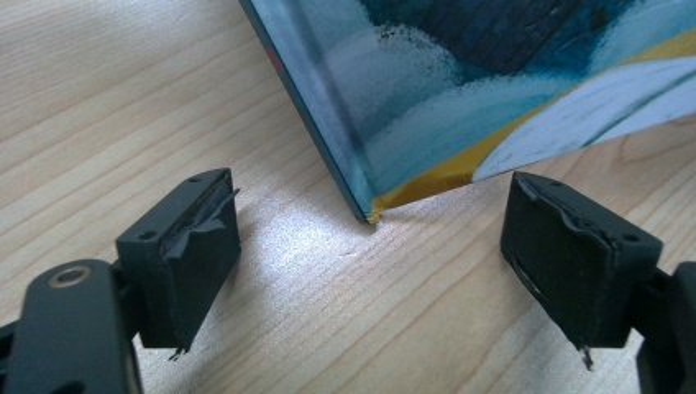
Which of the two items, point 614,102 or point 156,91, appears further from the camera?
point 156,91

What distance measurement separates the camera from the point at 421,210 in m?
0.109

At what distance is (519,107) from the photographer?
97 millimetres

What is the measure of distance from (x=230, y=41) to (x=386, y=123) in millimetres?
76

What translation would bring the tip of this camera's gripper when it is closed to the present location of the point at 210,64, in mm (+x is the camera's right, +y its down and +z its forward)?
(-60, -54, 16)

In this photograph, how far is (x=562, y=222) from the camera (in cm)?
7.0

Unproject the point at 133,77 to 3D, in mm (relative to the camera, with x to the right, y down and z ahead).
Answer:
(-75, -42, 125)

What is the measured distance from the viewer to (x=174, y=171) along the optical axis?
0.110m

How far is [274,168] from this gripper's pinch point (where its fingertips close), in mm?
37

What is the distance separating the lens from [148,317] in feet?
0.215

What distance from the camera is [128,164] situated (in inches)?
4.36

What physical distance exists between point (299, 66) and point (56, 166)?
83 millimetres

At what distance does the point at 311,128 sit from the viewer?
0.319 feet

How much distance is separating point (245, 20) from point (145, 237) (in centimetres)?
10.6

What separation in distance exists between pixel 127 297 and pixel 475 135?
0.090 metres

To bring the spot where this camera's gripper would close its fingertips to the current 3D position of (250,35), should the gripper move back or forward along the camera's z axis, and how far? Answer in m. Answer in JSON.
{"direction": "forward", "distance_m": 0.023}

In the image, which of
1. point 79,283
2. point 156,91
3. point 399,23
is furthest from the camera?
point 156,91

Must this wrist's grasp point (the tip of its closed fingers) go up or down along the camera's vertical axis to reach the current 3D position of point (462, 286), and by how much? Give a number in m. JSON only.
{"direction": "down", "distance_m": 0.019}

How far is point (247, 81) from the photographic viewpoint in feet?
0.414

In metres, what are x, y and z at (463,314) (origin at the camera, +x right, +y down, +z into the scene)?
(0.032, 0.032, 0.097)

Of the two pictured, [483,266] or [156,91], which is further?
[156,91]

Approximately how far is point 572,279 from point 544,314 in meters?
0.036

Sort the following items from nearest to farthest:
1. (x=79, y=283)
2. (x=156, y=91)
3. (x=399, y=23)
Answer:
(x=79, y=283), (x=399, y=23), (x=156, y=91)

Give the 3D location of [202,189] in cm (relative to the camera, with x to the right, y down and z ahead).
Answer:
(-3.2, -0.1, 7.9)

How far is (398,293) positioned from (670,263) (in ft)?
0.272

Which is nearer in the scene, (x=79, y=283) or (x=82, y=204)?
(x=79, y=283)

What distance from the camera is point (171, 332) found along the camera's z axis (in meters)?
0.067
